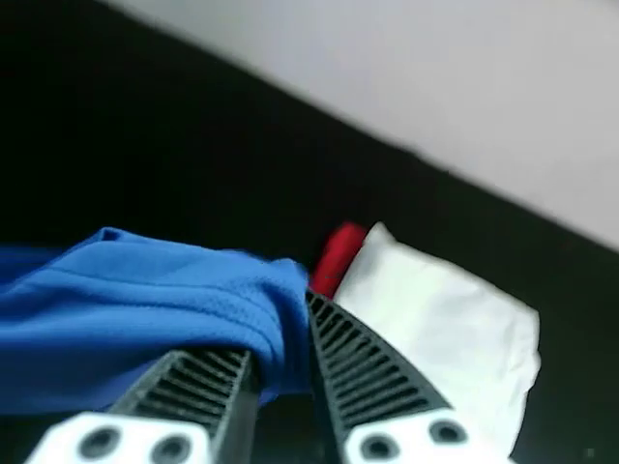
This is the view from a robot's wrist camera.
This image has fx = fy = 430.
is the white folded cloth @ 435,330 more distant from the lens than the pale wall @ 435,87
no
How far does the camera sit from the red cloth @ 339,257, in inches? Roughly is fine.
15 inches
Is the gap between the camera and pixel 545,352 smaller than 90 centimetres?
yes
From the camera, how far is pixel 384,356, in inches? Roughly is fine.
4 inches
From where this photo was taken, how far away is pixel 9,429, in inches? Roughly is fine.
11 inches
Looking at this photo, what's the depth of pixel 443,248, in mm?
424 millimetres
